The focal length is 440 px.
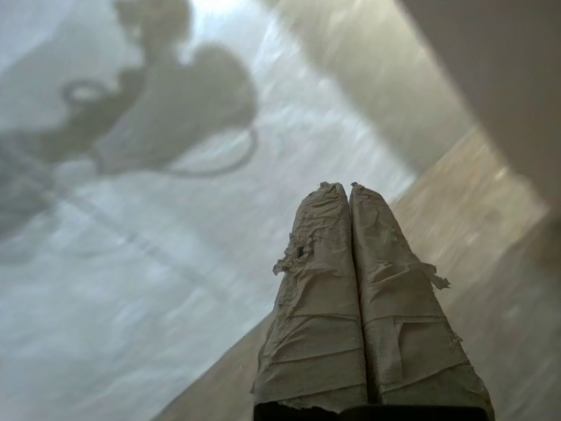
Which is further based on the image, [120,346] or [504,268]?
[120,346]

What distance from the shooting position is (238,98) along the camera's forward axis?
54.1cm

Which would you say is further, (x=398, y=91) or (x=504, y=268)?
(x=398, y=91)

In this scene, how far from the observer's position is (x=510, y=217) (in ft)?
1.55

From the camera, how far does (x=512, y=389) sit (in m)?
0.34

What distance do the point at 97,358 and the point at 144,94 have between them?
0.39 m

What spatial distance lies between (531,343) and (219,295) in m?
0.43

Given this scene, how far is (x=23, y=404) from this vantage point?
2.153 feet

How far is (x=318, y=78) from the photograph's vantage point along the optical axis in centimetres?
55.2

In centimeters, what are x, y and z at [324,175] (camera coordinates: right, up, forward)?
(6.2, 4.9, 61.0)

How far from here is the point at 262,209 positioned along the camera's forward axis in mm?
613

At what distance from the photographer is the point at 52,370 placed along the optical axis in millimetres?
642

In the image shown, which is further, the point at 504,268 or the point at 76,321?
the point at 76,321

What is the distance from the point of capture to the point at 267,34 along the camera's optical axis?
51.7 cm

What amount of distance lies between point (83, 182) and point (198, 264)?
7.24 inches

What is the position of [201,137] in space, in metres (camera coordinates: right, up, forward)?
(-0.098, 0.090, 0.552)

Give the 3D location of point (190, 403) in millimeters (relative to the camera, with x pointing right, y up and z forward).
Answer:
(-141, -305, 686)

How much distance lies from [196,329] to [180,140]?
291mm

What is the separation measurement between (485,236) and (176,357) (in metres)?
0.48

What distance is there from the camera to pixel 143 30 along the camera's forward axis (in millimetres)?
489

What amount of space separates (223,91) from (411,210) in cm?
30.7
